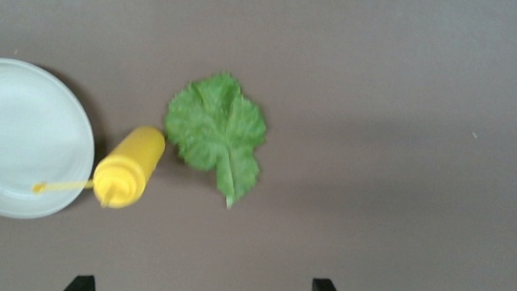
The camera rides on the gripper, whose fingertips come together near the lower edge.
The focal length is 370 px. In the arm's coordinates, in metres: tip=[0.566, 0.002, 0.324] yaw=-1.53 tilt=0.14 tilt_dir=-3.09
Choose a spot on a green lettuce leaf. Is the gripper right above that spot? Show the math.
Green lettuce leaf: at (215, 126)
Spot straight below the gripper: (219, 138)
Gap right in the picture ≈ -0.005 m
Gap up in the picture ≈ 0.015 m
Picture right, in the arm's axes = (cos(yaw), sin(yaw)) = (cos(-1.53), sin(-1.53)) = (0.041, -0.999)
Picture up, in the arm's axes = (-sin(yaw), cos(yaw)) = (0.999, 0.041)
Move = gap right × picture right + gap up × picture up = -0.005 × (0.041, -0.999) + 0.015 × (0.999, 0.041) = (0.015, 0.006) m
Goal = tip + move = (0.566, 0.002) + (0.015, 0.006) = (0.581, 0.008) m
Length of the move = √(0.015² + 0.006²) = 0.016 m
Lined up (within 0.02 m)? 0.016 < 0.02, so yes
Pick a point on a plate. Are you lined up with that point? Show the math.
Plate: at (10, 129)
Spot straight below the gripper: (219, 138)
Gap right in the picture ≈ -0.265 m
Gap up in the picture ≈ 0.013 m
Picture right, in the arm's axes = (cos(yaw), sin(yaw)) = (cos(-1.53), sin(-1.53)) = (0.041, -0.999)
Picture up, in the arm's axes = (-sin(yaw), cos(yaw)) = (0.999, 0.041)
Move = gap right × picture right + gap up × picture up = -0.265 × (0.041, -0.999) + 0.013 × (0.999, 0.041) = (0.002, 0.265) m
Goal = tip + move = (0.566, 0.002) + (0.002, 0.265) = (0.568, 0.267) m
Length of the move = √(0.002² + 0.265²) = 0.265 m
Lined up (within 0.02 m)? 0.265 ≥ 0.02, so no
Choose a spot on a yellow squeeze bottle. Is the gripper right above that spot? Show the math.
Yellow squeeze bottle: at (121, 175)
Spot straight below the gripper: (219, 138)
Gap right in the picture ≈ -0.084 m
Gap up in the picture ≈ -0.002 m
Picture right, in the arm's axes = (cos(yaw), sin(yaw)) = (cos(-1.53), sin(-1.53)) = (0.041, -0.999)
Picture up, in the arm's axes = (-sin(yaw), cos(yaw)) = (0.999, 0.041)
Move = gap right × picture right + gap up × picture up = -0.084 × (0.041, -0.999) + (-0.002) × (0.999, 0.041) = (-0.005, 0.084) m
Goal = tip + move = (0.566, 0.002) + (-0.005, 0.084) = (0.561, 0.086) m
Length of the move = √((-0.005)² + 0.084²) = 0.084 m
Lined up (within 0.02 m)? 0.084 ≥ 0.02, so no
